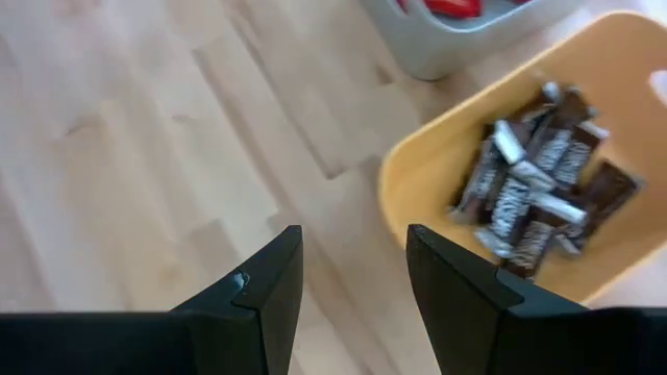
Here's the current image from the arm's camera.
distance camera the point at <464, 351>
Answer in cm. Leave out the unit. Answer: 7
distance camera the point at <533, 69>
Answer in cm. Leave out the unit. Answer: 20
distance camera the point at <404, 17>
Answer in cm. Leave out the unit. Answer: 23
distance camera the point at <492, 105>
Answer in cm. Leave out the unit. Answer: 23
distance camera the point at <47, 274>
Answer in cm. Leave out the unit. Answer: 25
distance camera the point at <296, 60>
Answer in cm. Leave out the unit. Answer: 28
